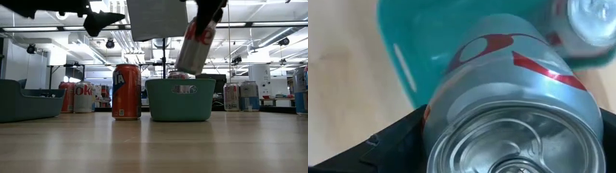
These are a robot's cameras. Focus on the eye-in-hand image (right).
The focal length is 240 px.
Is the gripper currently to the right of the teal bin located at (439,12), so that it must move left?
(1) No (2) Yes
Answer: 2
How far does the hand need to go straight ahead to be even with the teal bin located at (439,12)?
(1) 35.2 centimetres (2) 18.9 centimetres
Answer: 2
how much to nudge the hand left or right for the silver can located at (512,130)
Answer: left 0.4 centimetres
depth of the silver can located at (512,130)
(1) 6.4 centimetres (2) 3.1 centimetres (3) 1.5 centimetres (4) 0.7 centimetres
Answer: 1
